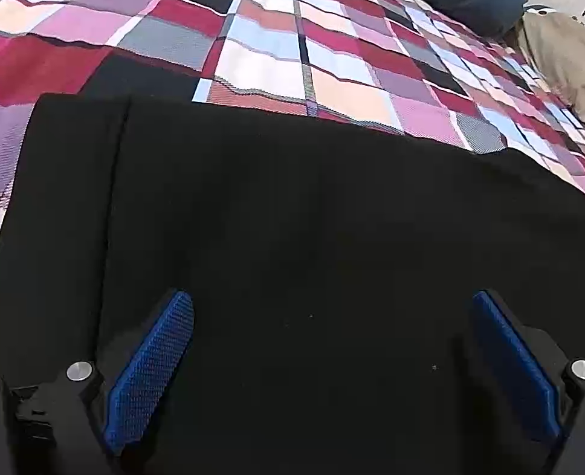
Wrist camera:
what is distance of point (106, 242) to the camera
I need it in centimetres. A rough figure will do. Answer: I'd say 10 cm.
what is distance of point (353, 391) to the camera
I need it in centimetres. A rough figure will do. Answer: I'd say 11 cm.
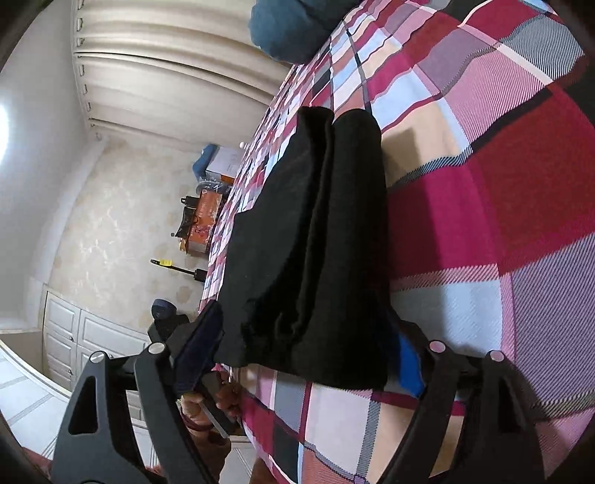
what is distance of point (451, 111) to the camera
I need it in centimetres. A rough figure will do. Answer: I'd say 10 cm.
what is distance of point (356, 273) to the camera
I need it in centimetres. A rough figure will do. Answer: I'd say 9 cm.
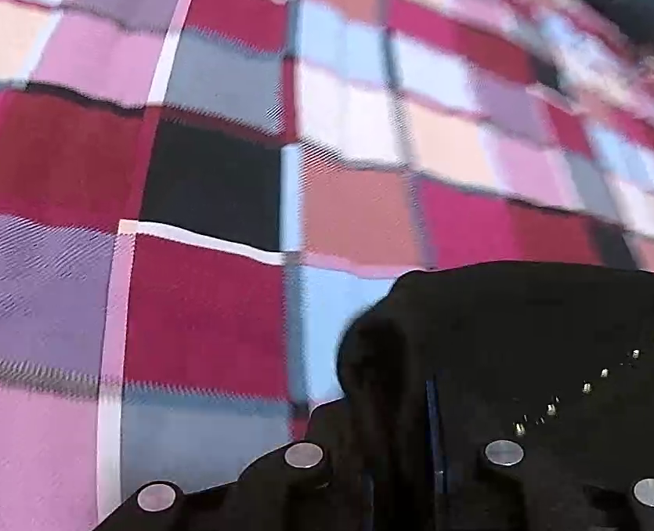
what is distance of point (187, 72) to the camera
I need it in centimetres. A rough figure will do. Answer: I'd say 21 cm.
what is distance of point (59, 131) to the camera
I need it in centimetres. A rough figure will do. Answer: I'd say 17 cm.
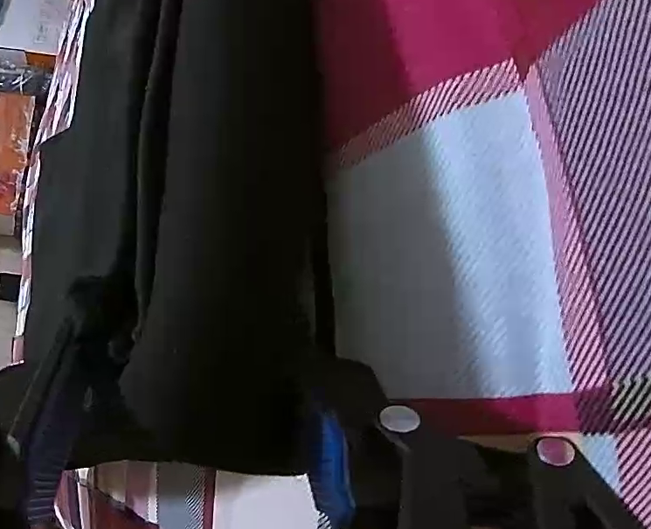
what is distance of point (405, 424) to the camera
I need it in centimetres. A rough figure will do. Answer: I'd say 9 cm.
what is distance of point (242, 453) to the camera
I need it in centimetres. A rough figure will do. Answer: I'd say 10 cm.
